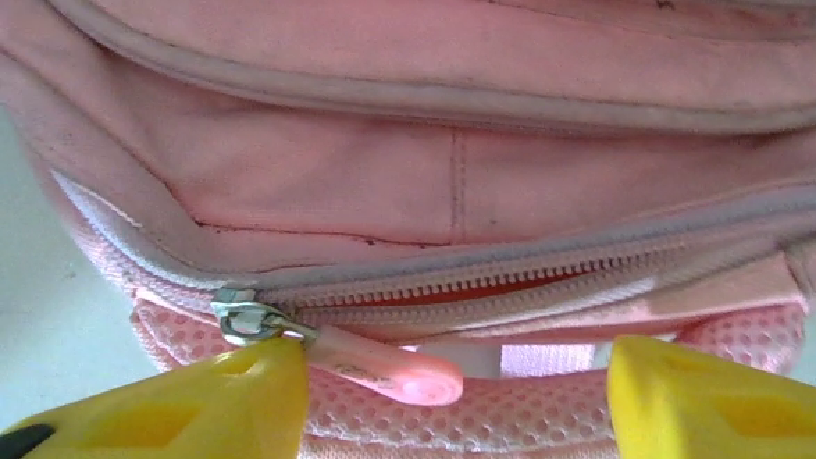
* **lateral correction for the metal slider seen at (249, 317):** left
